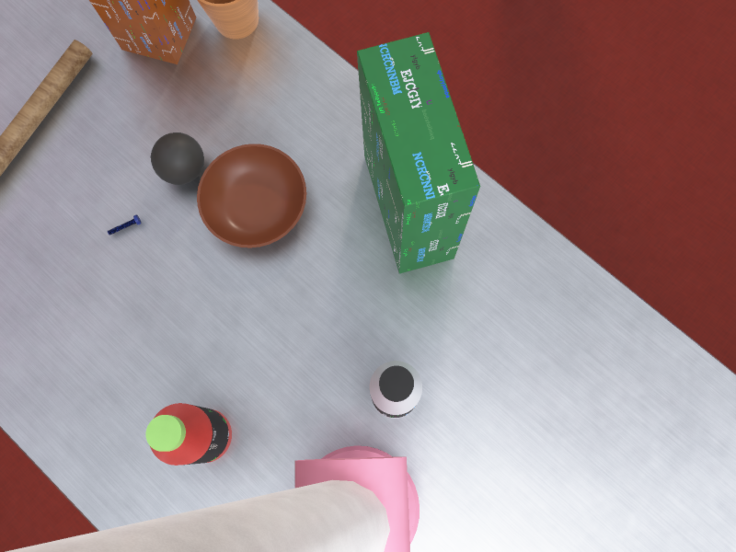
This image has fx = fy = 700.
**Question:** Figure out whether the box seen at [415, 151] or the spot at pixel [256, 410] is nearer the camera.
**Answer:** box seen at [415, 151]

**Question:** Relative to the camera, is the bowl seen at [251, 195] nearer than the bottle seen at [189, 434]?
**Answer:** No.

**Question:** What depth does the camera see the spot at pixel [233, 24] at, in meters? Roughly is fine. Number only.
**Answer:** 0.79

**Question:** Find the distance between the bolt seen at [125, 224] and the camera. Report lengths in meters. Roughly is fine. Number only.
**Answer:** 0.77

